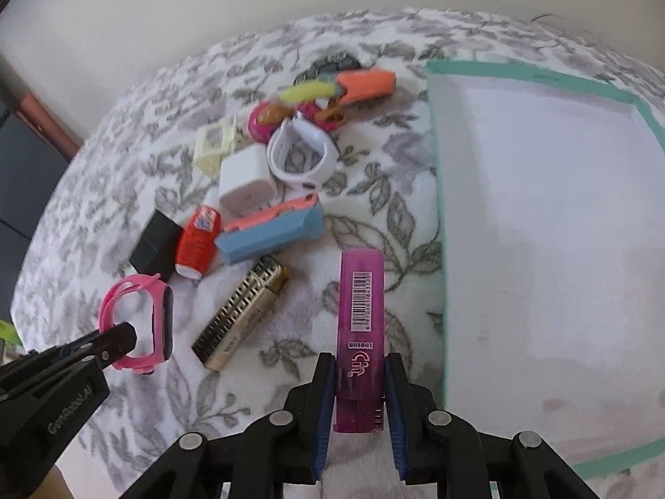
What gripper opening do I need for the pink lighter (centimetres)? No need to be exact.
around 2 centimetres
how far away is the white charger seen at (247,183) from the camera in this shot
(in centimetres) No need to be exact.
around 19 centimetres
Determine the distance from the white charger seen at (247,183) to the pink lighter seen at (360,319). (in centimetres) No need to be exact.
around 13 centimetres
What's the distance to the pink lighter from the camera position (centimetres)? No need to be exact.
around 12 centimetres
